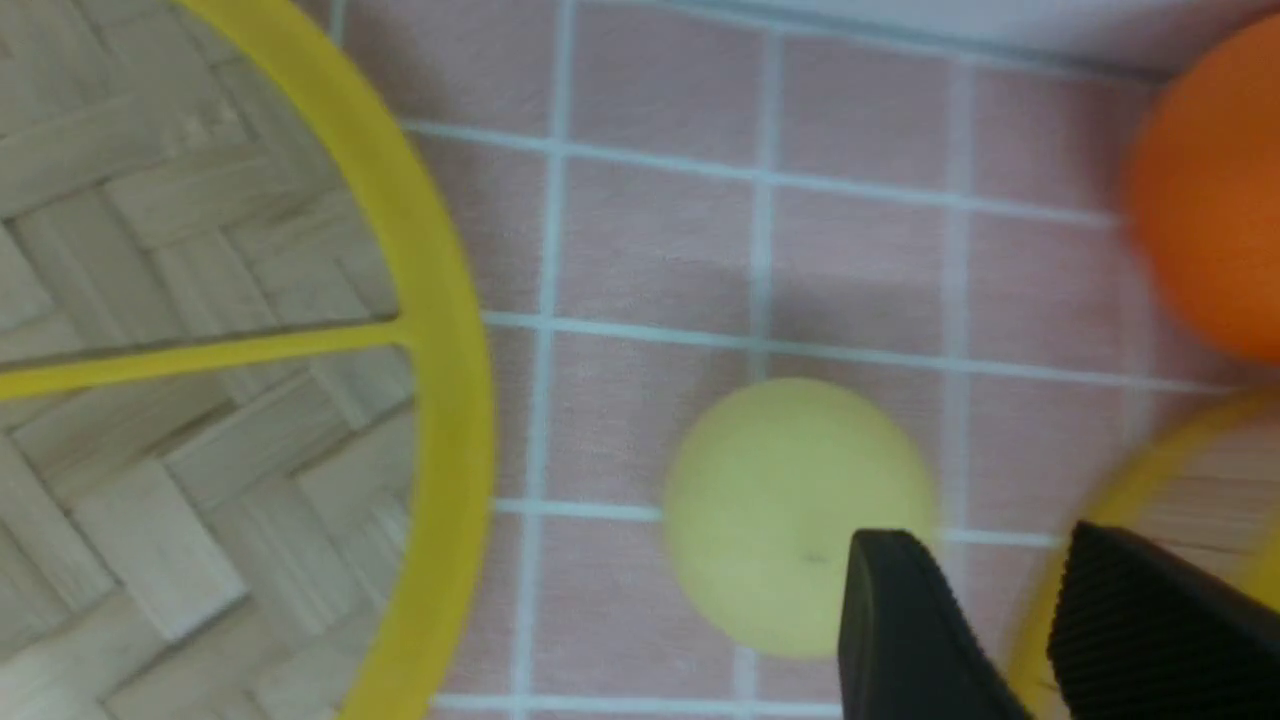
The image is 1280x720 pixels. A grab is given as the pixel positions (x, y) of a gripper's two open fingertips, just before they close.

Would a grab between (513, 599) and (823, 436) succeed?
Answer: No

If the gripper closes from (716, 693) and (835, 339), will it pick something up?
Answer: Yes

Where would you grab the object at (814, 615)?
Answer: [[760, 701], [789, 329]]

